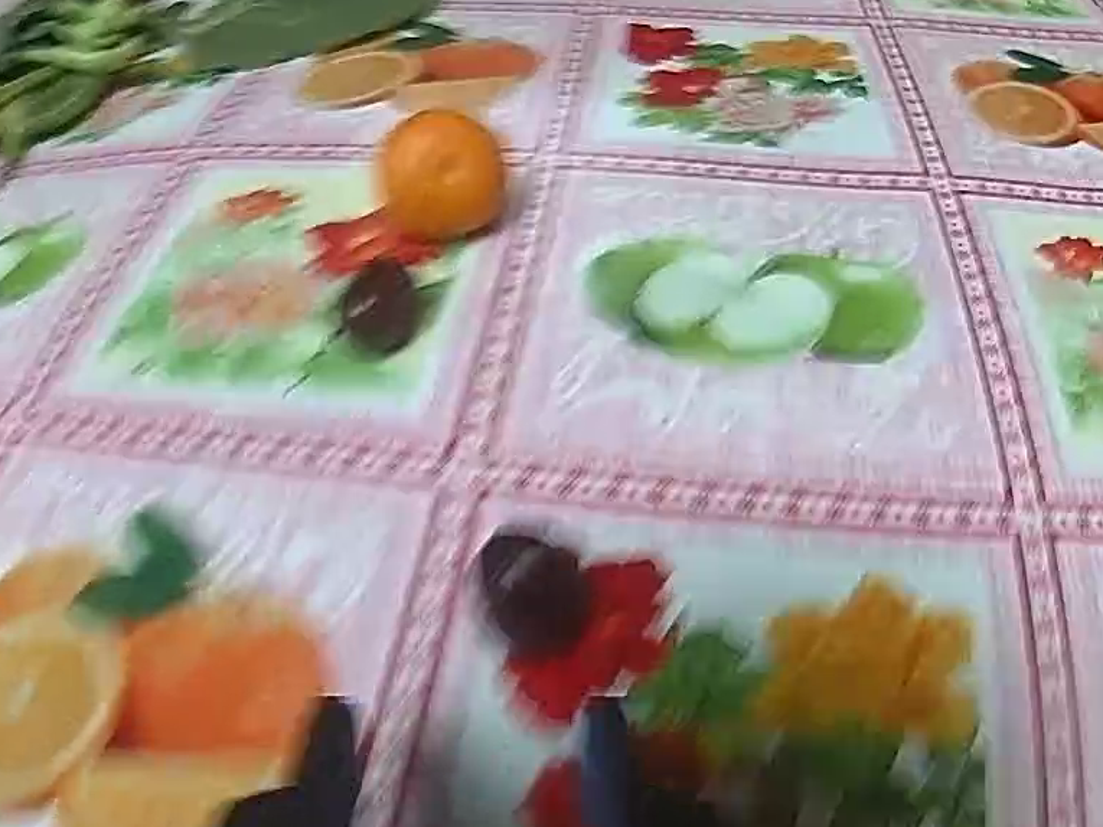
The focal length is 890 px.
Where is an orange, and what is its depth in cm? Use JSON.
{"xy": [437, 160], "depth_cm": 21.4}
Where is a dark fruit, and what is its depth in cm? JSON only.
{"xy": [534, 582], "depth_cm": 15.9}
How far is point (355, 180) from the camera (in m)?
0.257
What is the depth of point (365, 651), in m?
0.163
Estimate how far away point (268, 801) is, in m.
0.096
